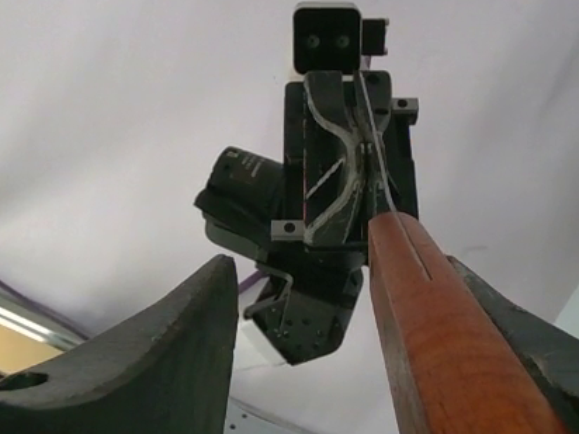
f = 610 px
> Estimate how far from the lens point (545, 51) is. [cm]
I'd estimate 68.2 cm.
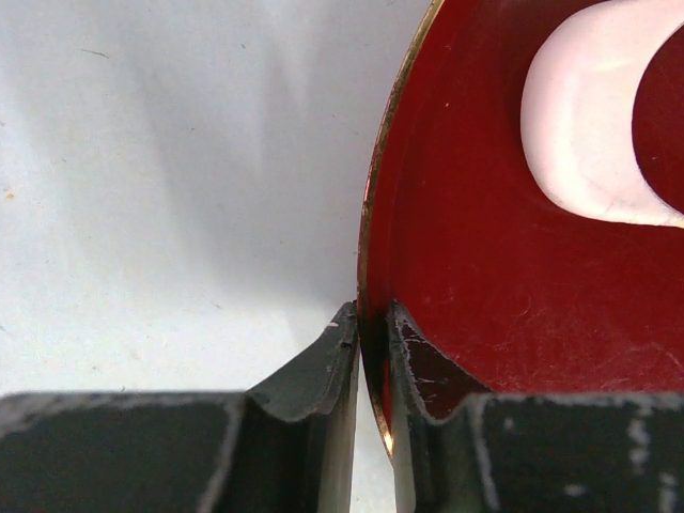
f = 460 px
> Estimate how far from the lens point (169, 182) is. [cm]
I'd estimate 14.8 cm.
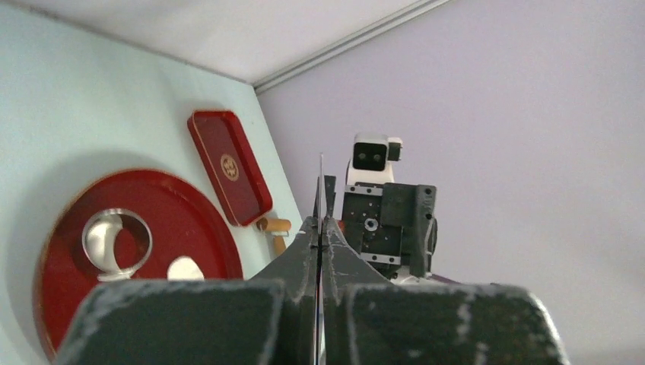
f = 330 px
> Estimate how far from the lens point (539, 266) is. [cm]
I'd estimate 81.1 cm.
